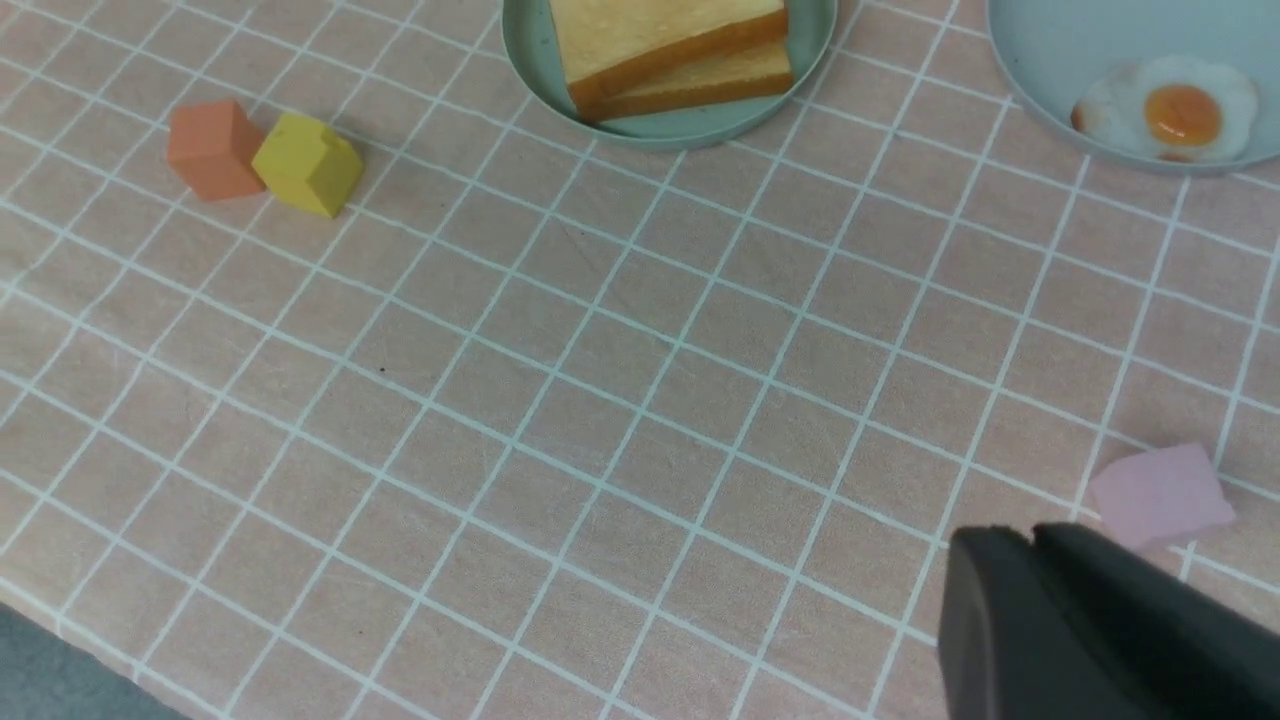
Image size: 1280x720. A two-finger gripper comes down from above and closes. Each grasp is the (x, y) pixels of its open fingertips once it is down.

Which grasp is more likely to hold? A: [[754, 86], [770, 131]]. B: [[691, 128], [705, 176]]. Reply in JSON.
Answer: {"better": "B", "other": "blocked"}

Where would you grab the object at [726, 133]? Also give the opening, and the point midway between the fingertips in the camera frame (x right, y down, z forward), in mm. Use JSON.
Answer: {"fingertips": [[693, 131], [702, 174]], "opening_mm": 29, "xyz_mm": [21, -120, 486]}

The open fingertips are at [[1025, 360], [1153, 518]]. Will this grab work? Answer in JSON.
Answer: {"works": false, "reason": "finger_hits_object"}

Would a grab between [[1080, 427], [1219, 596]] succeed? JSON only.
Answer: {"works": true}

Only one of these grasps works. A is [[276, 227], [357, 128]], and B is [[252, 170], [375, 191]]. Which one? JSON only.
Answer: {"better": "A", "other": "blocked"}

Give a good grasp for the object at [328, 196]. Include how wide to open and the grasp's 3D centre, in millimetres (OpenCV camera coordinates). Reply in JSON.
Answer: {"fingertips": [[278, 235], [356, 125]], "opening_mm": 77, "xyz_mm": [-183, -106, 489]}

